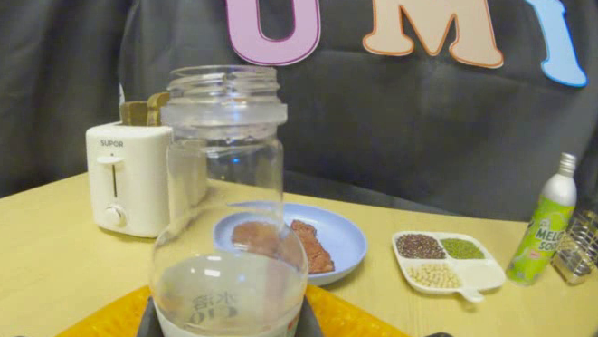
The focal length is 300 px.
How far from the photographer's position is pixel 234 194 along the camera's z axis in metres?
0.089

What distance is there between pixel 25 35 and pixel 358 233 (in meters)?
0.888

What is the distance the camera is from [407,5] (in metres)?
0.513

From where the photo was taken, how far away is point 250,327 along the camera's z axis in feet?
0.285

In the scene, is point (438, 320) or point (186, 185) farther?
point (438, 320)

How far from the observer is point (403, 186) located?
61.6 cm

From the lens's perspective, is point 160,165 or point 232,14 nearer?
point 160,165

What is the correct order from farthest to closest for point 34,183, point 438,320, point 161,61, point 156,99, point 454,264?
1. point 161,61
2. point 34,183
3. point 156,99
4. point 454,264
5. point 438,320

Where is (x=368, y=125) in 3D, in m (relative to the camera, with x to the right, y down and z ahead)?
(0.150, -0.102, 0.610)

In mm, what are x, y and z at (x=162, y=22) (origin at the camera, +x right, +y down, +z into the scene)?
(-395, -529, 745)

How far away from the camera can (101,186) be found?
1.016ft

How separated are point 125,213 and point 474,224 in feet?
1.694

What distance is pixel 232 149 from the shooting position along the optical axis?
85 mm

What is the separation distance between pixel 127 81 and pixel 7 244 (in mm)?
744

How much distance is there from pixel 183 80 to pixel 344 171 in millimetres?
593

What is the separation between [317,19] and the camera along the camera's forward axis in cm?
58.8

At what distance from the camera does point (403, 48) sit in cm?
54.3

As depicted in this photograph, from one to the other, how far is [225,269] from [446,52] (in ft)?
2.036

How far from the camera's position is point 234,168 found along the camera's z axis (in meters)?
0.087

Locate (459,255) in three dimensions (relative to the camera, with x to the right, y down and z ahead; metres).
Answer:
(0.205, 0.118, 0.316)

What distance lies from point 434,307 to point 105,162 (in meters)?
0.399

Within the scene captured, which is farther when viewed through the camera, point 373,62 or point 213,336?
point 373,62

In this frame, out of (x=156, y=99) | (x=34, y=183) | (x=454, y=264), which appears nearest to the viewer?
(x=454, y=264)
